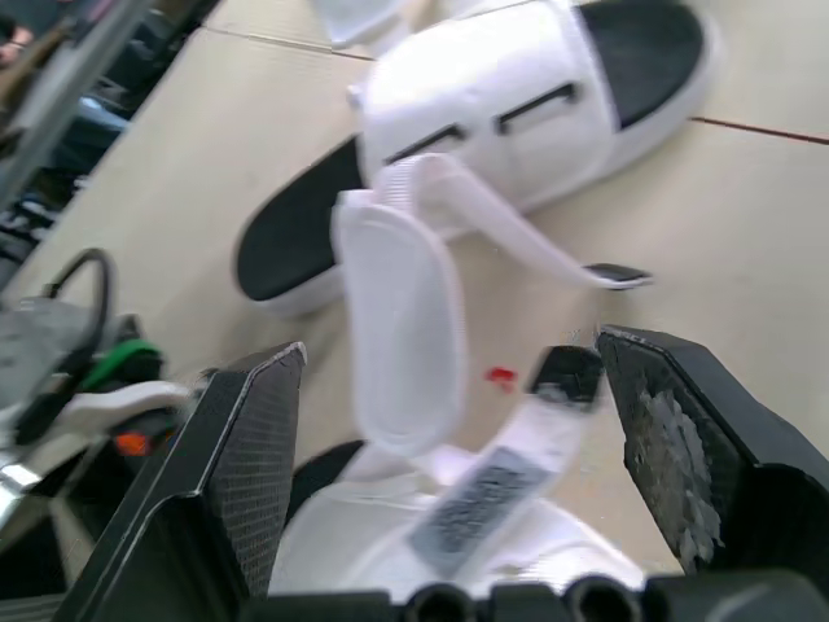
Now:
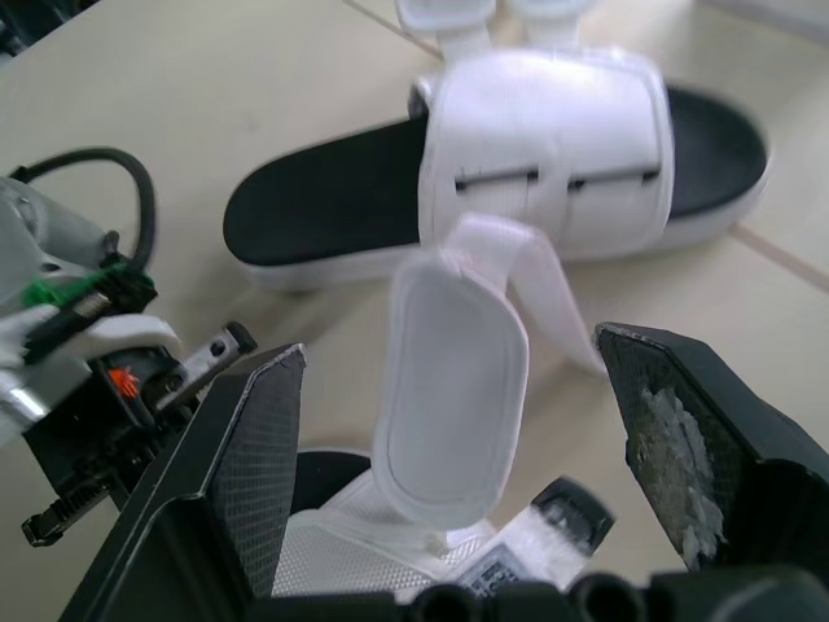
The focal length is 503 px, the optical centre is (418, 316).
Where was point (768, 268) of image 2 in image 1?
[748, 142]
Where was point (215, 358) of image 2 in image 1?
hidden
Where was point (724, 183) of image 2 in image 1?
[668, 72]
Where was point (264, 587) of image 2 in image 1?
on the gripper
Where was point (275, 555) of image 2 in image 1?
on the gripper
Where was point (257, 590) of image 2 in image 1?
on the gripper
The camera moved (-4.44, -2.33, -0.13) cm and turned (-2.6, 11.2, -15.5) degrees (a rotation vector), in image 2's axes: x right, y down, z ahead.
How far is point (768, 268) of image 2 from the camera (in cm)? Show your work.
In image 1: (748, 142)
Lens distortion: small
Without the rotation = (748, 142) rotated by (2.6, -11.2, 15.5) degrees = (658, 210)
Disparity in x = 658 - 768 = -110 px
Pixels from centre = 658 - 418 = 240 px
Depth = (focal length * move right - pixels from centre * move ahead) / disparity = (503 * (-4.44) - 240 * (-0.13)) / (-110) = (-2233.32 - (-31.2)) / (-110) = -2202.12 / (-110) = 20.0 cm
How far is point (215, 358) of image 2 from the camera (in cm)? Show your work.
In image 1: hidden, so can't triangulate
Depth ~ 18.9 cm
